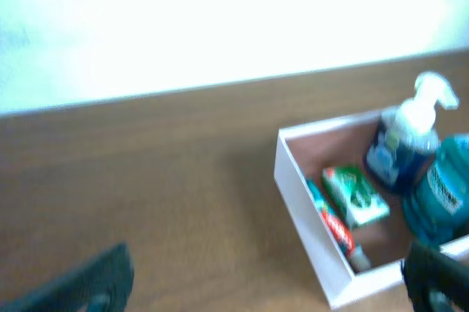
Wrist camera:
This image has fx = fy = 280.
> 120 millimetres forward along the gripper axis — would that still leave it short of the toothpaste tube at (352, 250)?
Yes.
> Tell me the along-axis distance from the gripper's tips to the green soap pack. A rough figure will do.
228 millimetres.
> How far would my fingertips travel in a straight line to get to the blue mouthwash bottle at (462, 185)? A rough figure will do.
273 millimetres.
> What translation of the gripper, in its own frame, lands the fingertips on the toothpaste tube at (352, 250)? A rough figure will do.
96 millimetres right, 176 millimetres down and 181 millimetres forward.
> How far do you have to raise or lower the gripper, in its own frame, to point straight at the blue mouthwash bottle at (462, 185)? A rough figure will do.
79 millimetres down.
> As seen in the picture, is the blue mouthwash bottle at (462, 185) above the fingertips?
Yes.
